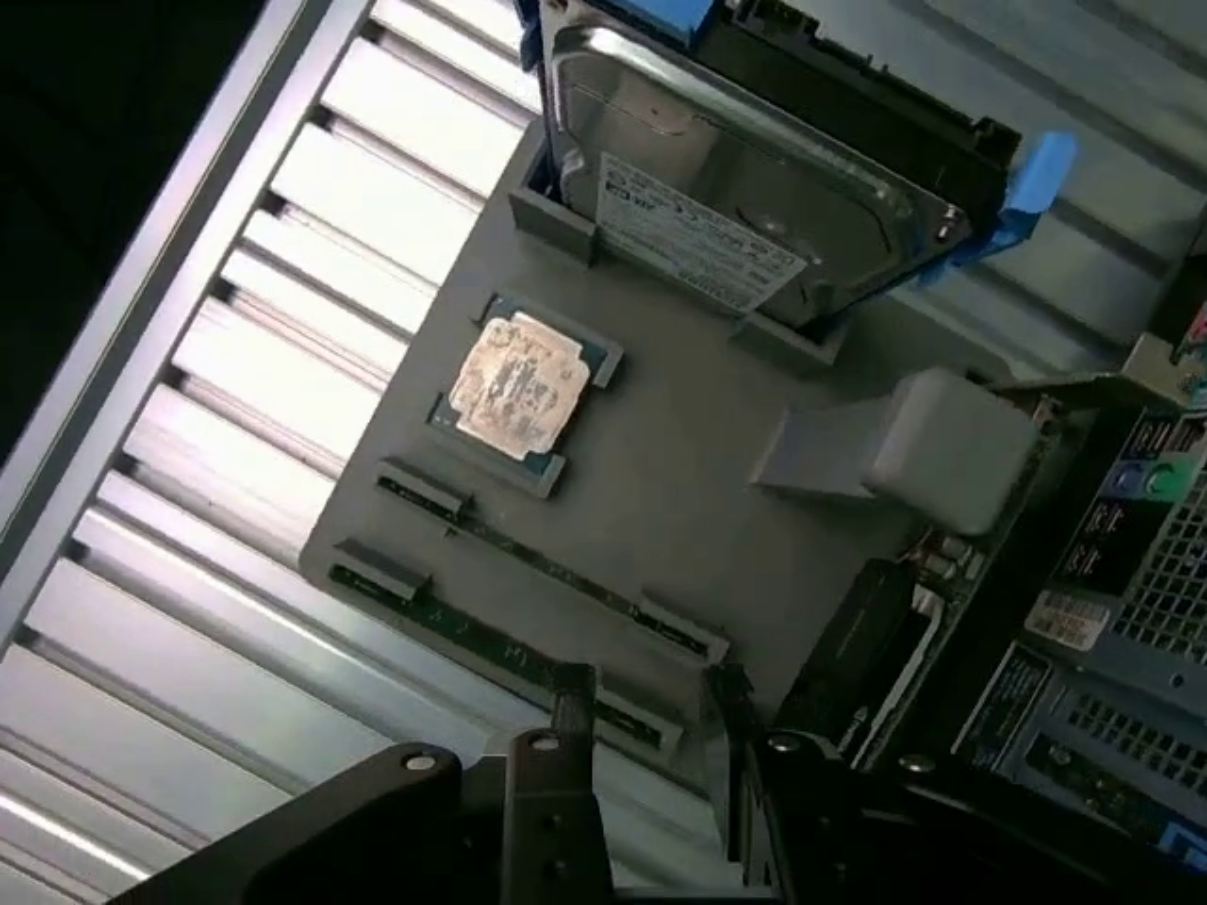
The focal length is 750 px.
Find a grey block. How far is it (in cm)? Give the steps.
Pixel: (943, 444)
Edges: (885, 497), (916, 374)
Span in the image = √((916 - 885)² + (497 - 374)²) = 127 px
Physical span ≈ 2.7 cm
Distance = focal length · physical span / span in the image = 750 · 2.7 / 127 = 15.9 cm
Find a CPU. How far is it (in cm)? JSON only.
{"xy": [521, 387], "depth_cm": 27.6}
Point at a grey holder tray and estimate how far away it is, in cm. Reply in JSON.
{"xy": [717, 528], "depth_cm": 29.2}
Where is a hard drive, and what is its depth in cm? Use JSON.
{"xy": [736, 191], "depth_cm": 17.7}
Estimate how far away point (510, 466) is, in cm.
28.0
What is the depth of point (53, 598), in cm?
29.5
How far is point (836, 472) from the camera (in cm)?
20.4
